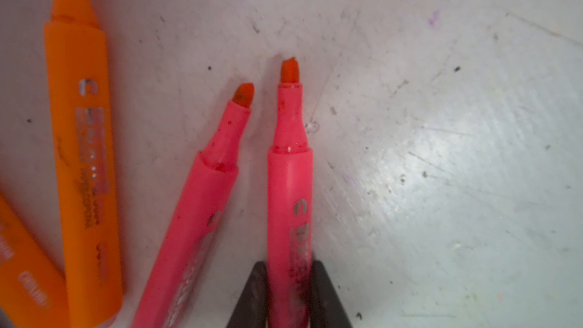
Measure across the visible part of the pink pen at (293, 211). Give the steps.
Actual size ≈ 1.4 cm
Edge pixels: (267, 211), (311, 212)
Size in the image = √((311 - 267)² + (212 - 211)²) = 44 px
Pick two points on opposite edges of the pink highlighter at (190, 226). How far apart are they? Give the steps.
Actual size ≈ 1.4 cm
Edge pixels: (171, 219), (213, 235)
Size in the image = √((213 - 171)² + (235 - 219)²) = 45 px
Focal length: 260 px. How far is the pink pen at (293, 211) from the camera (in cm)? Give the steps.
Depth = focal length · actual size / size in the image = 260 · 1.4 / 44 = 8.3 cm
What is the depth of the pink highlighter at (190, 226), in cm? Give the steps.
Depth = focal length · actual size / size in the image = 260 · 1.4 / 45 = 8.1 cm
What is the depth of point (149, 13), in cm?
8.3
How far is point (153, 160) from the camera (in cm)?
9.1
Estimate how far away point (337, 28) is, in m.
0.083
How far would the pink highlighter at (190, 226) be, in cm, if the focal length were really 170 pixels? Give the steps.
Depth = focal length · actual size / size in the image = 170 · 1.4 / 45 = 5.3 cm
